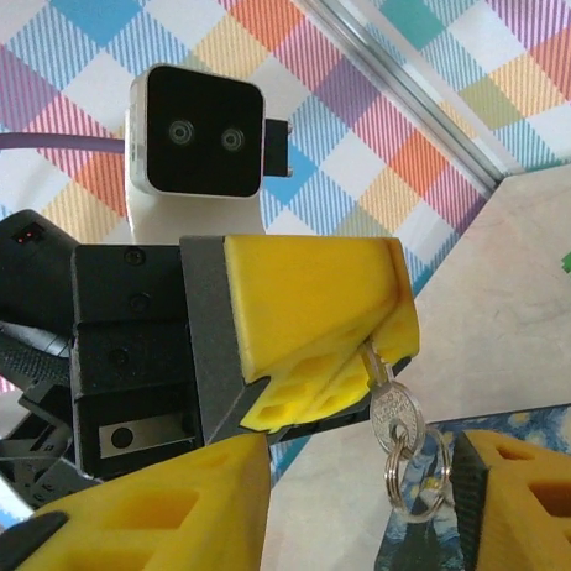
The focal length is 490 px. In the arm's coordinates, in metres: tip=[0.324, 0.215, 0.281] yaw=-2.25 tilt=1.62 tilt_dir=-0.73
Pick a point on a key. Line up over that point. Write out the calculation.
Key: pixel (392, 413)
Where the gripper would land: below the image
Error right in the image ~ 0.004 m
Error up in the image ~ 0.016 m
Image right, in the arm's axes = (cos(yaw), sin(yaw)) = (cos(-2.25), sin(-2.25)) = (-0.628, -0.778)
Image up, in the arm's axes = (-sin(yaw), cos(yaw)) = (0.778, -0.628)
Move = error right * image right + error up * image up = 0.004 * (-0.628, -0.778) + 0.016 * (0.778, -0.628) = (0.010, -0.013) m
New position = tip + move = (0.324, 0.215) + (0.010, -0.013) = (0.334, 0.202) m
Distance to move = sqrt(0.010**2 + (-0.013)**2) = 0.016 m
Lined up to begin with (within 0.02 m)? 0.016 < 0.02, so yes
